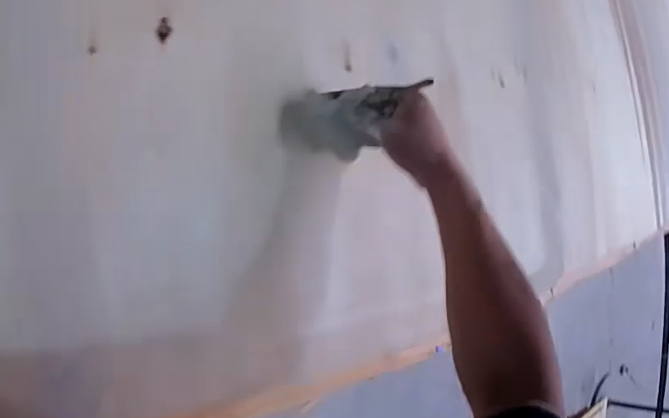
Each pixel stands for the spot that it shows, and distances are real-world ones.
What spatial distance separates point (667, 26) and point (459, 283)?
1563 mm

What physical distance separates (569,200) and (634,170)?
1.145 feet

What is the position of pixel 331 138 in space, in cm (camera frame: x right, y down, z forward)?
(-0.3, -8.0, 57.7)

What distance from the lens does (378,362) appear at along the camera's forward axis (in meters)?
0.658

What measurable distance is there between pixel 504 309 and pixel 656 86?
1260mm

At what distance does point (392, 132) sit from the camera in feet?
1.681

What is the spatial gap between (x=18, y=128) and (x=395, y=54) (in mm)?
491

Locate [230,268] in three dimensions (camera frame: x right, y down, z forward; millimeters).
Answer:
(-110, 66, 538)

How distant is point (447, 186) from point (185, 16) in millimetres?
329

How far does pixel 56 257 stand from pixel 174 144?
169 mm

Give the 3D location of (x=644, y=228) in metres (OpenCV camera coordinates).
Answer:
(0.805, 0.080, 1.153)

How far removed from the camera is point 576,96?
38.01 inches

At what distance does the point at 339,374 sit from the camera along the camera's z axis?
24.52 inches

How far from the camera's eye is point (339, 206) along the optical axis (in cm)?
60.8

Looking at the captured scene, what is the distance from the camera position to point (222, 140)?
53.3 centimetres

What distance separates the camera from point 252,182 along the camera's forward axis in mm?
554

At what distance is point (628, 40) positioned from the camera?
116.9cm

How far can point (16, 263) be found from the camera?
0.412m
